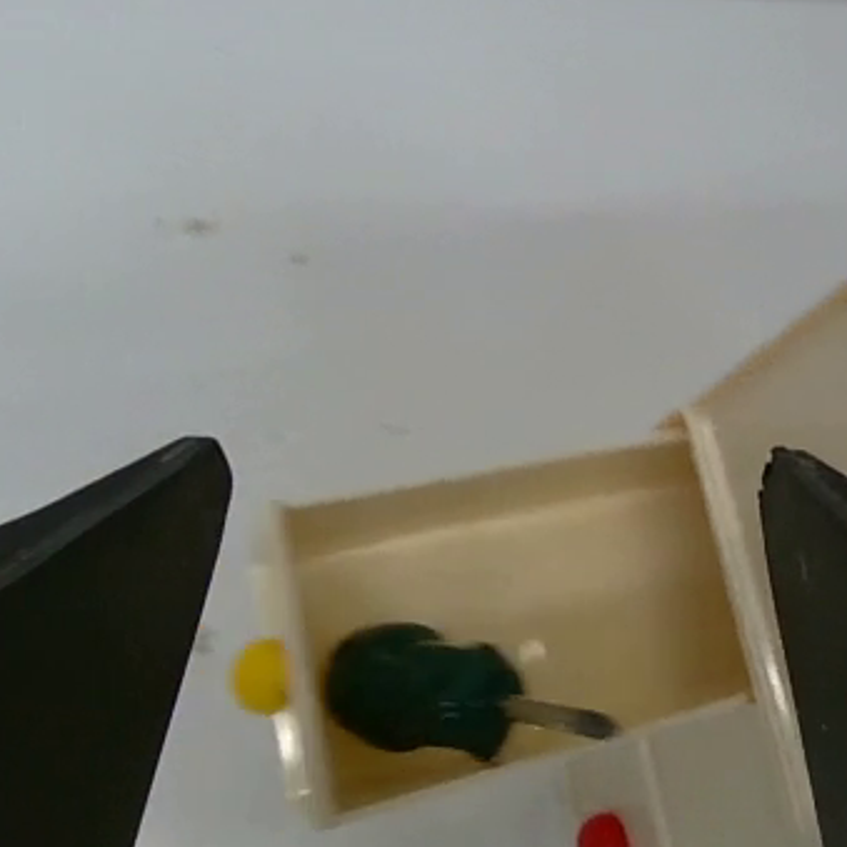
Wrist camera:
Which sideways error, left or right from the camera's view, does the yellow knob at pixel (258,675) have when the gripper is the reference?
left

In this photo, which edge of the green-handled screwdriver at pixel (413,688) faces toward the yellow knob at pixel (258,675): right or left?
left

